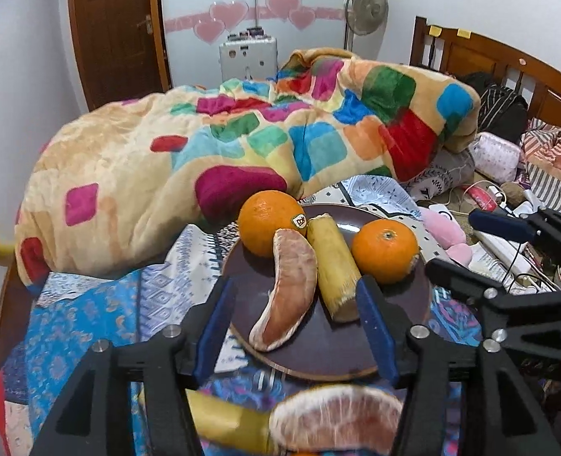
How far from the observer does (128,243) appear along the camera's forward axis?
0.389 metres

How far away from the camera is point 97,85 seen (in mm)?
1724

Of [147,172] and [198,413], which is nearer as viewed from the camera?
[198,413]

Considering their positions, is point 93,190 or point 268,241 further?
point 93,190

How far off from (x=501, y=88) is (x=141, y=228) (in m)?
1.311

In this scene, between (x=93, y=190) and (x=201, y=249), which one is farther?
(x=93, y=190)

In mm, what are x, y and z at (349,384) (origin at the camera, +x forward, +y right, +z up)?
(153, 46, -111)

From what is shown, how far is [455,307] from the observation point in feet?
0.665

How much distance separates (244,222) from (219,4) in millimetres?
1907

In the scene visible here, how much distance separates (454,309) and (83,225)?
1.901 ft

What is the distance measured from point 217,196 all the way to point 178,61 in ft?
5.619

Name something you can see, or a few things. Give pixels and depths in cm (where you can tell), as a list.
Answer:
- colourful quilt (233, 142): 52.2 cm
- patterned cloth (86, 340)
- pomelo segment (290, 289): 19.7 cm
- dark brown plate (338, 352): 18.6 cm

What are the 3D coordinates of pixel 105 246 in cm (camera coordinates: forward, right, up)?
(38.2, -31.2, -3.6)

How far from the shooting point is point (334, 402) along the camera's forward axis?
0.452ft

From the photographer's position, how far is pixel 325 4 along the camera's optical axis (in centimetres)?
142.8

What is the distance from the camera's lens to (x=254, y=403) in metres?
0.168

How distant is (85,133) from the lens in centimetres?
50.7

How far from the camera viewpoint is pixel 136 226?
398 mm
